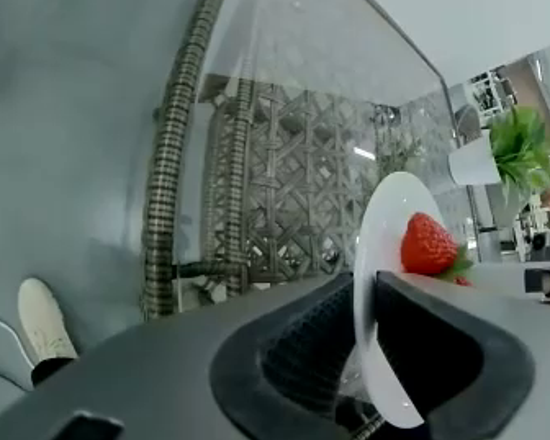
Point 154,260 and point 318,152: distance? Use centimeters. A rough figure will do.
Approx. 16 centimeters.
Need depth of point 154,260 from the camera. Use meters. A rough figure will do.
Approx. 0.15 meters.
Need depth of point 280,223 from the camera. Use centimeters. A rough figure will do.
Approx. 21 centimeters.
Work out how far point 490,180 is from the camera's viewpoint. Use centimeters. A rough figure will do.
Approx. 36 centimeters.
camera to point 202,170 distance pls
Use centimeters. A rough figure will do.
Approx. 17 centimeters.
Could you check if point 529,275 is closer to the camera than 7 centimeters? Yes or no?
No.
